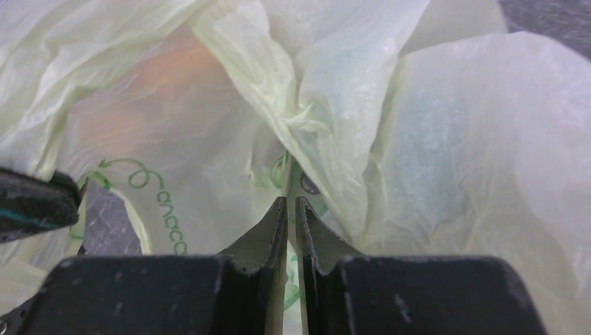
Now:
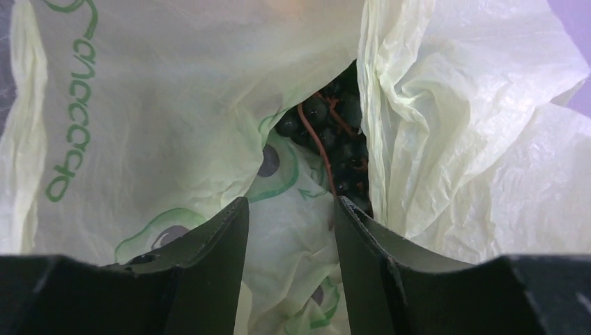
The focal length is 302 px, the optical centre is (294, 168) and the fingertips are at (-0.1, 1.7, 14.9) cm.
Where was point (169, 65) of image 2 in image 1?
[208, 168]
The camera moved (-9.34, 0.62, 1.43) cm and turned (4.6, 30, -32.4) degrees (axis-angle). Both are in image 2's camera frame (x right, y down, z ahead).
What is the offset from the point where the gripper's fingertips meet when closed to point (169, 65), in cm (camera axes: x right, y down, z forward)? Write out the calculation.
Same point in image 1: (208, 168)
Lens distortion: small
With the camera's turn undone = (208, 168) rotated by (-4.6, -30, 32.4) degrees = (8, 78)
Shift in x = 8 - 169 = -161 px
Pixels from centre = 8 - 294 = -286 px
Depth = (focal length × move right - pixels from centre × move ahead) / shift = (302 × (-9.34) - (-286) × 1.43) / (-161) = (-2820.68 - (-408.98)) / (-161) = -2411.7 / (-161) = 15.0 cm
Right of the camera = (x - centre x) × depth / focal length = (169 - 294) × 15.0 / 302 = -6.2 cm
Down from the camera = (y - centre y) × depth / focal length = (65 - 168) × 15.0 / 302 = -5.1 cm
Offset = (right, down, depth) - fingertips = (-6.2, -5.1, 15.0) - (-0.1, 1.7, 14.9) = (-6.1, -6.8, 0.1) cm
If I closed now, would that point be between the fingertips? no
